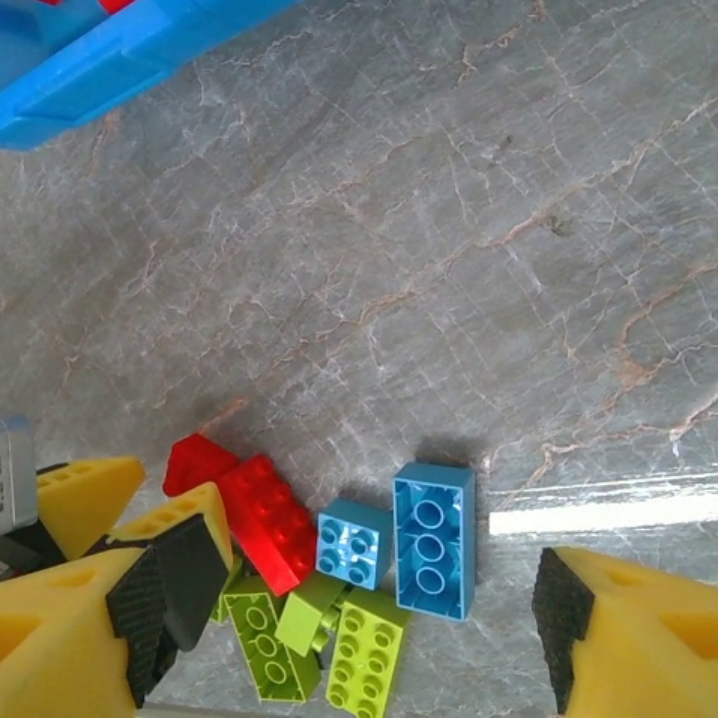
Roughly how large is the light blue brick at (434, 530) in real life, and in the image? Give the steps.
True size ~ 6.7 cm
Endpoints: (433, 466), (436, 614)
Size in the image = sqrt((436 - 433)**2 + (614 - 466)**2) = 148 px
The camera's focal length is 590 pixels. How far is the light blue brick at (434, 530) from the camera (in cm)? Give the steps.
Depth = focal length * true size / size in the image = 590 * 6.7 / 148 = 26.7 cm
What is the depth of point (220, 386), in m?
0.318
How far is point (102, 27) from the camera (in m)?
0.233
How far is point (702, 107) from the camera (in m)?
0.198
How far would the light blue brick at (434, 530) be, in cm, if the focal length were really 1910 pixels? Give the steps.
Depth = focal length * true size / size in the image = 1910 * 6.7 / 148 = 86.5 cm
